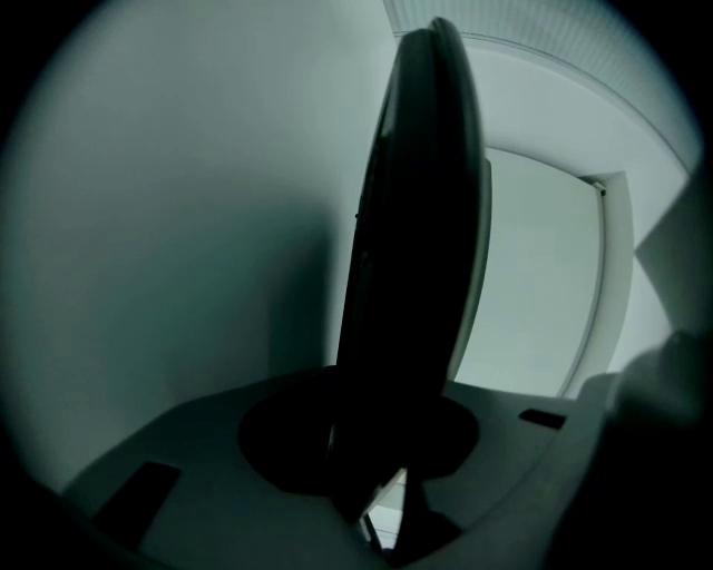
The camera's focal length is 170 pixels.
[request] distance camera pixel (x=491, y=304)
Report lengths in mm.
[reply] About 516 millimeters from the camera.
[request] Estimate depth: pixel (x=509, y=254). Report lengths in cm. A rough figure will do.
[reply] Its depth is about 49 centimeters.
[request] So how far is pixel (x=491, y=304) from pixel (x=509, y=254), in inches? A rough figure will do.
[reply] Looks like 8 inches.
